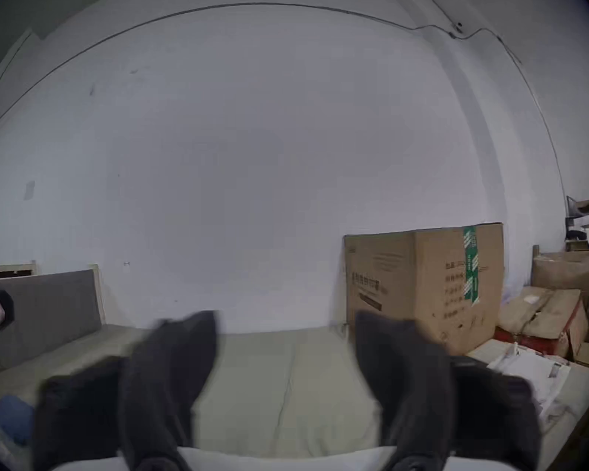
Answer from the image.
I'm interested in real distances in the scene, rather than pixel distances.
How far does point x=118, y=234 sit from point x=126, y=110?
34.7 in or so.
How far does point x=289, y=210 sit from point x=292, y=142?
15.4 in or so.
How far does point x=248, y=288 sit from point x=277, y=151?
29.8 in or so.
